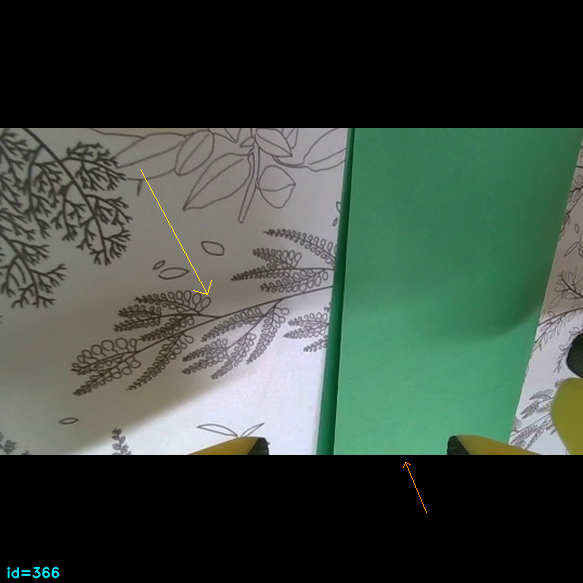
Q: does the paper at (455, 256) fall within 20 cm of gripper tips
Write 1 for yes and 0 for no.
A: 1
